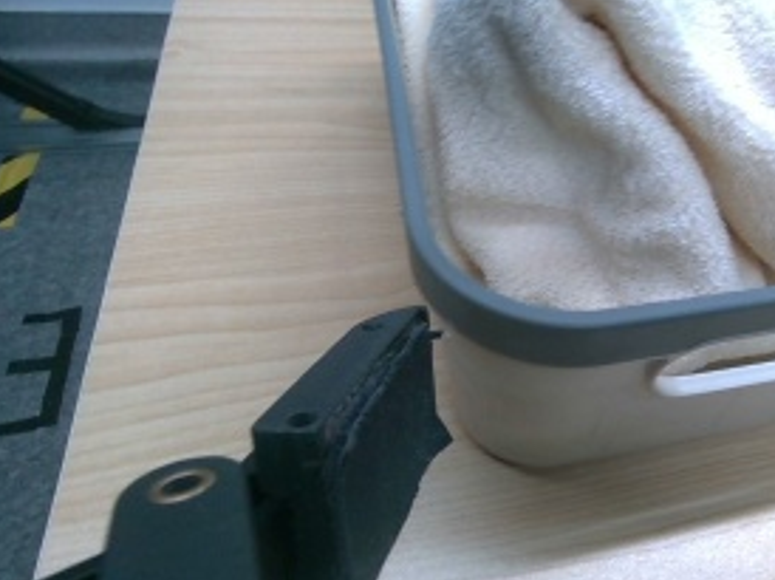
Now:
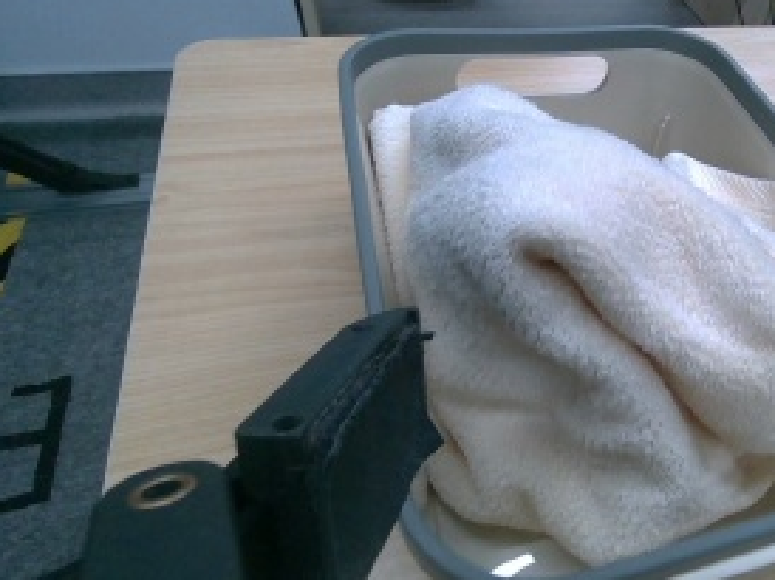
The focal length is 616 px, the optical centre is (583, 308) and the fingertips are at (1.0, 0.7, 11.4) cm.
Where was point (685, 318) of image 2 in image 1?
[731, 88]
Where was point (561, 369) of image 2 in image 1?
[594, 143]
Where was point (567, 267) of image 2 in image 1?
[606, 4]
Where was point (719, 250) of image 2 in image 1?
[770, 21]
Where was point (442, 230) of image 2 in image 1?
out of view
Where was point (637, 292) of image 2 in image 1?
[681, 43]
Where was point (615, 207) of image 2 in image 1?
out of view
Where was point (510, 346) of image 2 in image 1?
[537, 129]
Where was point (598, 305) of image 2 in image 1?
[637, 60]
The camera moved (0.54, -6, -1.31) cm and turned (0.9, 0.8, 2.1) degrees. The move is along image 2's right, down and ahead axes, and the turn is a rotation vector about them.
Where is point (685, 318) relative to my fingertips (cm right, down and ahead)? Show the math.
In image 1: (731, 88)
Lens distortion: small
Corrected for the turn = (731, 88) rotated by (-0.9, -0.8, -2.1) degrees = (713, 94)
Parallax in y = 94 - 318 = -224 px
Pixels from centre = 94 - 308 = -214 px
Depth = (focal length · move down - pixels from centre · move ahead) / parallax = (616 · (-6) - (-214) · (-1.31)) / (-224) = (-3696 - 280.34) / (-224) = -3976.34 / (-224) = 17.8 cm
Right of the camera = (x - centre x) · depth / focal length = (685 - 583) · 17.8 / 616 = 2.9 cm
Down from the camera = (y - centre y) · depth / focal length = (318 - 308) · 17.8 / 616 = 0.3 cm
Offset = (right, down, depth) - fingertips = (2.9, 0.3, 17.8) - (1.0, 0.7, 11.4) = (1.9, -0.4, 6.4) cm
Between the fingers? no
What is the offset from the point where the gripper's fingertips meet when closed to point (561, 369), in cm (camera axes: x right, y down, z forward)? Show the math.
In image 1: (594, 143)
Lens distortion: small
Corrected for the turn = (594, 143) rotated by (-0.9, -0.8, -2.1) degrees = (580, 153)
Parallax in y = 153 - 369 = -216 px
Pixels from centre = 153 - 308 = -155 px
Depth = (focal length · move down - pixels from centre · move ahead) / parallax = (616 · (-6) - (-155) · (-1.31)) / (-216) = (-3696 - 203.05) / (-216) = -3899.05 / (-216) = 18.1 cm
Right of the camera = (x - centre x) · depth / focal length = (561 - 583) · 18.1 / 616 = -0.6 cm
Down from the camera = (y - centre y) · depth / focal length = (369 - 308) · 18.1 / 616 = 1.8 cm
Offset = (right, down, depth) - fingertips = (-0.6, 1.8, 18.1) - (1.0, 0.7, 11.4) = (-1.6, 1.1, 6.7) cm
Between the fingers? no
